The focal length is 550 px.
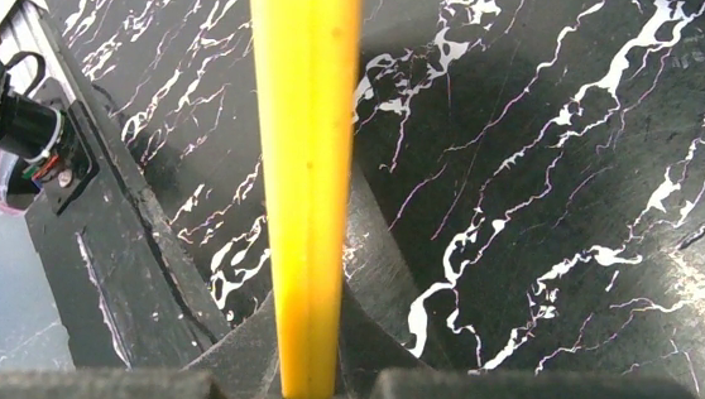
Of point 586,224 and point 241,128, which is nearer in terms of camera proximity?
point 586,224

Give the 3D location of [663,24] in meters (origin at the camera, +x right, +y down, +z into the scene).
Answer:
(0.163, -0.092, 0.297)

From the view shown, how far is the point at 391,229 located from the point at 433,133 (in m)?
0.066

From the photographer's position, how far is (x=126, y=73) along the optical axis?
560mm

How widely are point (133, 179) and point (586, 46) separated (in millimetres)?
386

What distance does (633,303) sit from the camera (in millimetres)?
263

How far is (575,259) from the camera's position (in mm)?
282

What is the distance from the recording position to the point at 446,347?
300 mm

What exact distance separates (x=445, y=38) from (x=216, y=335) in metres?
0.258

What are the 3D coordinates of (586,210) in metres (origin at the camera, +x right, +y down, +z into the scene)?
(0.119, 0.006, 0.287)

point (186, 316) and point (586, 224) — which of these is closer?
point (586, 224)

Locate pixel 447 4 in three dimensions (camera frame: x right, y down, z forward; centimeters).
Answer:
(6.3, -13.1, 37.3)

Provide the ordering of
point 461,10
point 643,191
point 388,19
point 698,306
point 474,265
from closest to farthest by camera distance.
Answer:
point 698,306 < point 643,191 < point 474,265 < point 461,10 < point 388,19

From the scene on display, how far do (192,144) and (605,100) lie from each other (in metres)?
0.319

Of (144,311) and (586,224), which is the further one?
(144,311)

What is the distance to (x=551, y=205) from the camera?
29.7 cm

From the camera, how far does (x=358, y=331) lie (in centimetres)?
9.6

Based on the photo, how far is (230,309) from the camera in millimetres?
387

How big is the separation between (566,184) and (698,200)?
5.9cm

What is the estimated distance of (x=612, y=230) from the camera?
0.278 m

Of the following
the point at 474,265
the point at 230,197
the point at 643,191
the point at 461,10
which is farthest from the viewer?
the point at 230,197

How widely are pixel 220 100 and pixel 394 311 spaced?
25.0 centimetres

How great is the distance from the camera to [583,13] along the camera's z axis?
12.68 inches
